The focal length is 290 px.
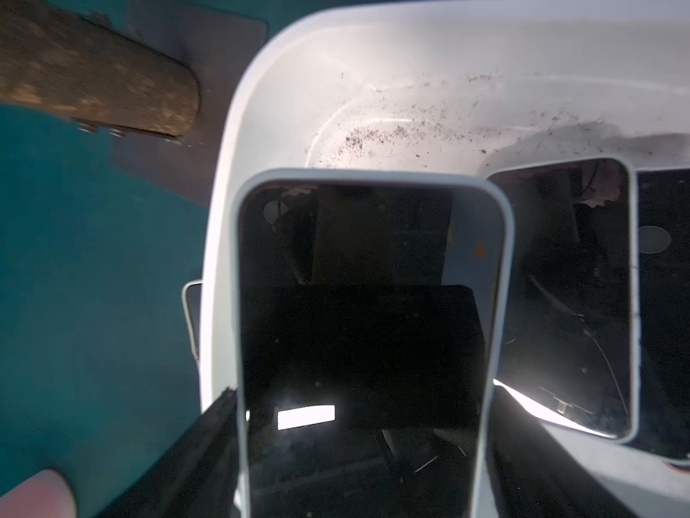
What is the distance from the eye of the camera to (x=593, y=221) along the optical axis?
157 mm

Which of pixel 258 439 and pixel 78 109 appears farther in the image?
pixel 78 109

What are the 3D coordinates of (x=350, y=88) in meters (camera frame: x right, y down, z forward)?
(0.003, -0.099, 0.176)

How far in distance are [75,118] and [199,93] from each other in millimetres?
88

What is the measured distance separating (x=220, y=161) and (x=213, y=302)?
7.4cm

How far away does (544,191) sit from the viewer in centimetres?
16.4

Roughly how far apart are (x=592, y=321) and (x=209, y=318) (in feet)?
0.721

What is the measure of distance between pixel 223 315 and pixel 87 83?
147 mm

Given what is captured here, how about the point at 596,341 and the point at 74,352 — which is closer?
the point at 596,341

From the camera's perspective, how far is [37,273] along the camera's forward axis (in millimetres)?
351

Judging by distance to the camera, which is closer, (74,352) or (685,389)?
(685,389)

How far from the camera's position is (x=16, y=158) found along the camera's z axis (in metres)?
0.332

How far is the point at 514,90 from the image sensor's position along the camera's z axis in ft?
0.540

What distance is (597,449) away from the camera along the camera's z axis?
0.630 feet

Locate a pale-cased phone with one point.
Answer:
(368, 232)

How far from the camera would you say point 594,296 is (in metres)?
0.161

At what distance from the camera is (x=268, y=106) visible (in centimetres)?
15.9

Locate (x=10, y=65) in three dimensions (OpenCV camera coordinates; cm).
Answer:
(-16.1, -8.6, 13.8)
